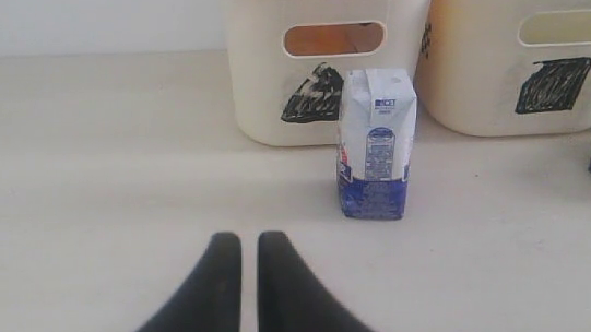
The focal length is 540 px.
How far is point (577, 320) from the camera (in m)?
0.320
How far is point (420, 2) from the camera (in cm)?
41.0
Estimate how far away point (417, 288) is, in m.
0.345
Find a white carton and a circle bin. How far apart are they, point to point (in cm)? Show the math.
White carton: at (378, 99), depth: about 34.6 cm
Circle bin: at (286, 87), depth: about 44.5 cm
Offset across the image: about 5.6 cm
Depth offset = 44.5 - 34.6 = 9.9 cm
Distance = sqrt(offset across the image^2 + depth offset^2) = sqrt(5.6^2 + 9.9^2) = 11.4 cm
